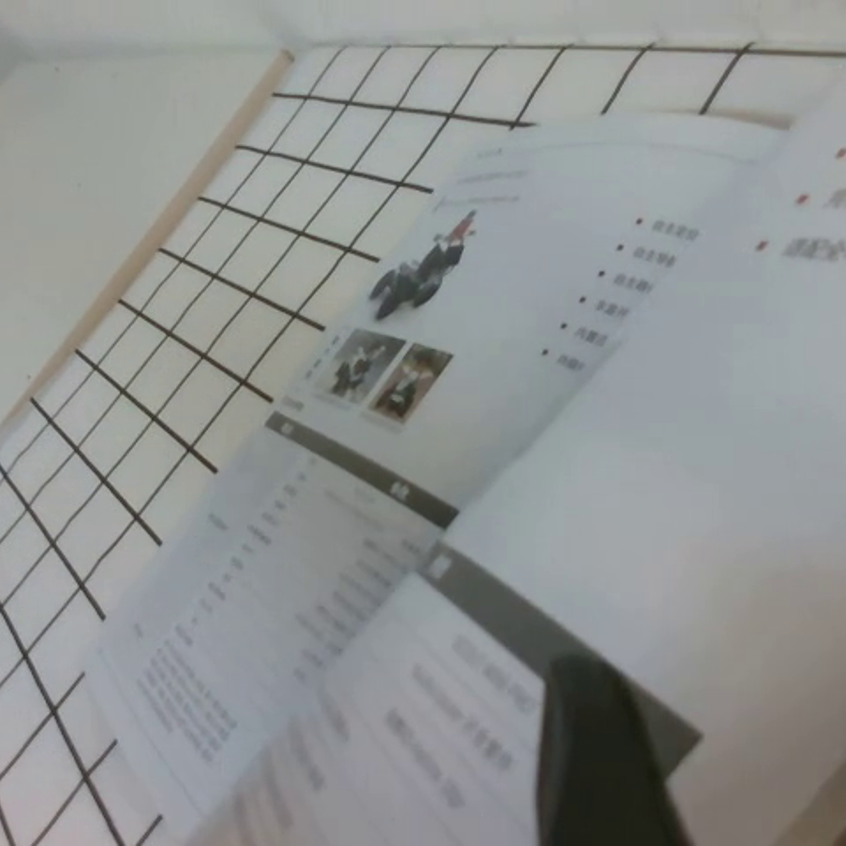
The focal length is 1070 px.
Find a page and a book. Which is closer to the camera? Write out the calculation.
Page: pixel (556, 230), depth ≈ 37.8 cm
Book: pixel (568, 397), depth ≈ 33.1 cm
Comparison: 33.1 < 37.8
Answer: book
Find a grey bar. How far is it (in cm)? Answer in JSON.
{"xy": [379, 476], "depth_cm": 36.9}
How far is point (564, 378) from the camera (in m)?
0.339
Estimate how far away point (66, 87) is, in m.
1.032
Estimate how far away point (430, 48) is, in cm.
57.6
